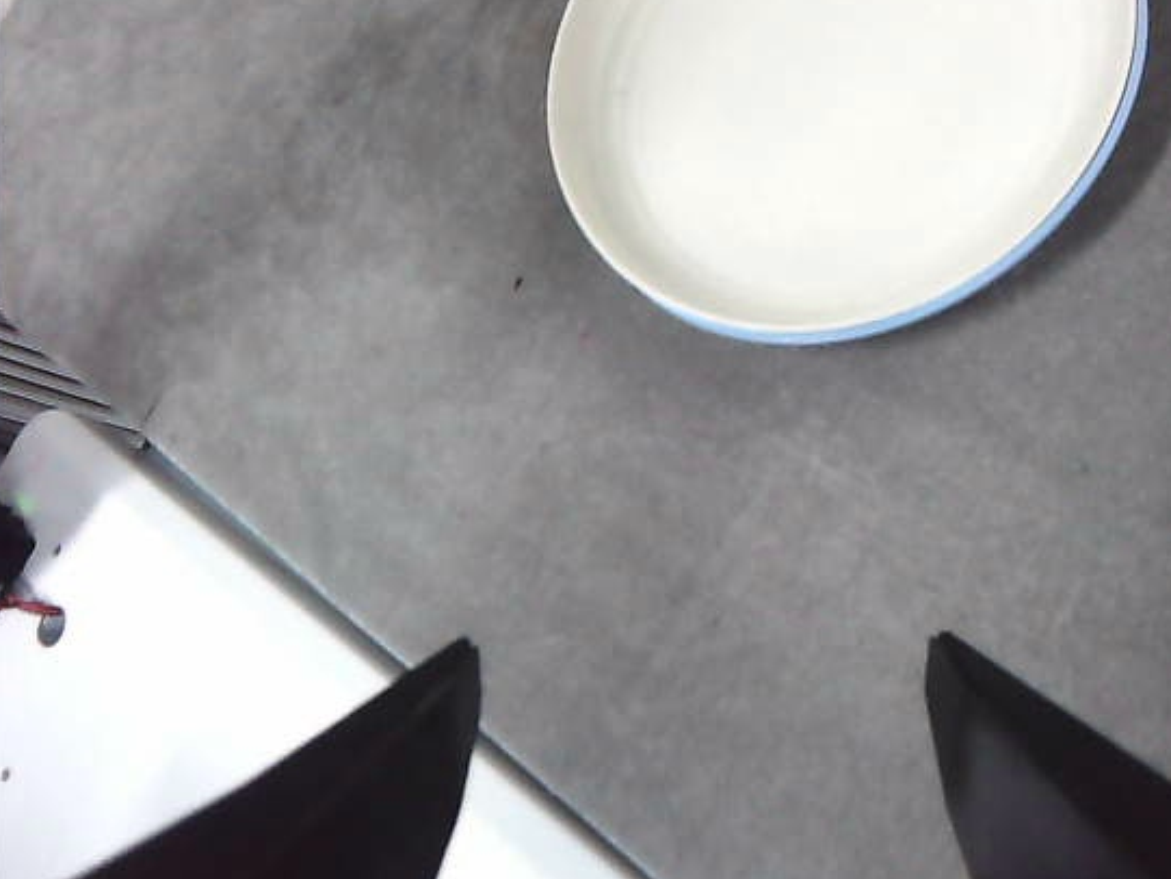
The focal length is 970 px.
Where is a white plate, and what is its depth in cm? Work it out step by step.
Position in the image: (823, 122)
Edges: (550, 129), (1120, 129)
Apparent size = 1120 − 550 = 570 px
True size ≈ 20.0 cm
Distance = focal length × true size ÷ apparent size = 970 × 20.0 ÷ 570 = 34.0 cm
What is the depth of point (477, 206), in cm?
42.3
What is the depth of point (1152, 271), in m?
0.30
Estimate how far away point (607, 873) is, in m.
0.32
